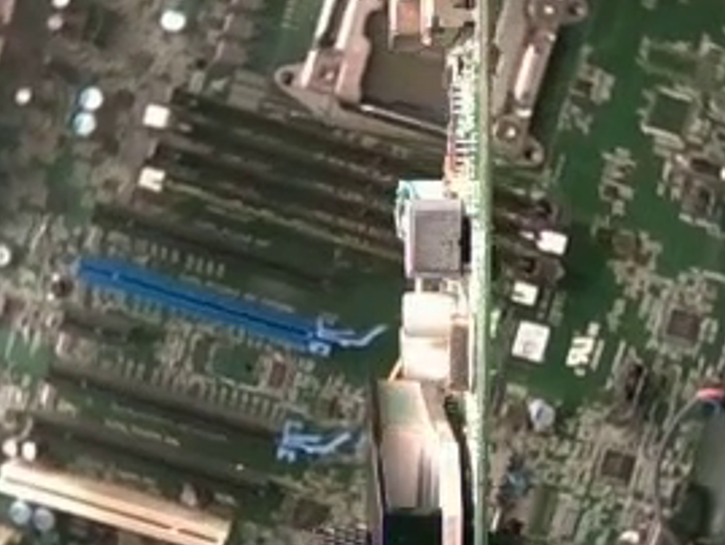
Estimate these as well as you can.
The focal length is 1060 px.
(1) At what distance from the camera does the motherboard at [190, 201] appear?
Options: 0.780 m | 0.391 m
Solution: 0.391 m
(2) please estimate depth for pixel [645, 117]
Options: 0.230 m | 0.673 m | 0.135 m | 0.393 m
Solution: 0.393 m
(3) Report the point-to-point distance between the motherboard at [190, 201] and pixel [645, 117].
Options: 0.296 m | 0.100 m | 0.172 m
Solution: 0.172 m
(4) camera to pixel [664, 281] distance pls
Options: 0.399 m | 0.284 m | 0.787 m | 0.560 m
Solution: 0.399 m
(5) How much more remote from the camera is pixel [667, 416] than pixel [429, 527]?
Options: 0.497 m | 0.083 m | 0.274 m | 0.151 m
Solution: 0.274 m
(6) Give me the range from the camera to pixel [225, 333].
Options: 0.667 m | 0.237 m | 0.398 m
Solution: 0.398 m
(7) Work out how far pixel [416, 66] is from the camera's viewpoint.
Options: 0.387 m | 0.248 m
Solution: 0.387 m
(8) Give me the direct distance from pixel [416, 66] to pixel [429, 527].
Options: 0.279 m | 0.170 m
Solution: 0.279 m
